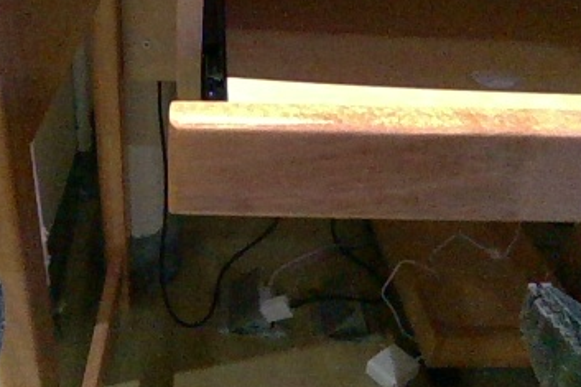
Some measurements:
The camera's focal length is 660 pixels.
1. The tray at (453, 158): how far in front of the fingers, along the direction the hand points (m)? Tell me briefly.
0.140 m ahead.
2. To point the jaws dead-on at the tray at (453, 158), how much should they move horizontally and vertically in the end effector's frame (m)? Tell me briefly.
You'd move 0.087 m to the right and 0.053 m down.
